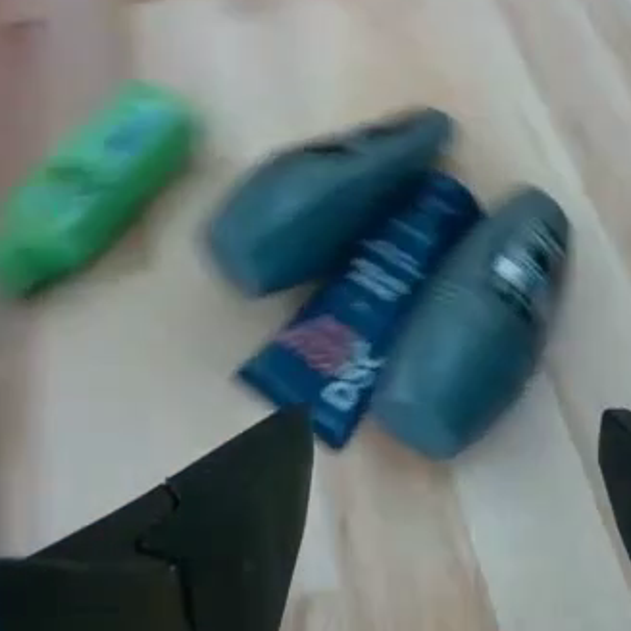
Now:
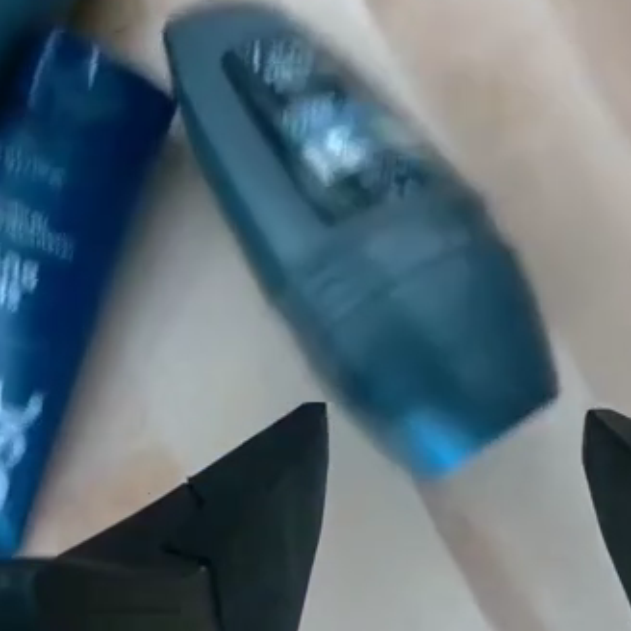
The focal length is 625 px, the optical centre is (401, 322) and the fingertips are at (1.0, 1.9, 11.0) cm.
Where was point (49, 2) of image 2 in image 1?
[433, 157]
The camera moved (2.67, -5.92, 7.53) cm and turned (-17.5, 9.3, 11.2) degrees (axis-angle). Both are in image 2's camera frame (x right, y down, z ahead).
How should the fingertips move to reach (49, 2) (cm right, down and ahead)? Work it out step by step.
In image 1: (433, 157)
Lens distortion: small
Corrected for the turn = (433, 157) rotated by (17.5, -9.3, -11.2) degrees = (270, -68)
Parallax in x = 270 - 49 = 221 px
Pixels from centre = 270 - 401 = -131 px
Depth = (focal length * move right - pixels from centre * move ahead) / parallax = (625 * 2.67 - (-131) * 7.53) / 221 = (1668.75 - (-986.43)) / 221 = 2655.18 / 221 = 12.0 cm
Right of the camera: about -6.9 cm
Down from the camera: about -6.2 cm
From the fingertips = (right, down, depth) - fingertips = (-6.9, -6.2, 12.0) - (1.0, 1.9, 11.0) = (-7.9, -8.1, 1.0) cm
Would the fingertips close on that exact spot? no
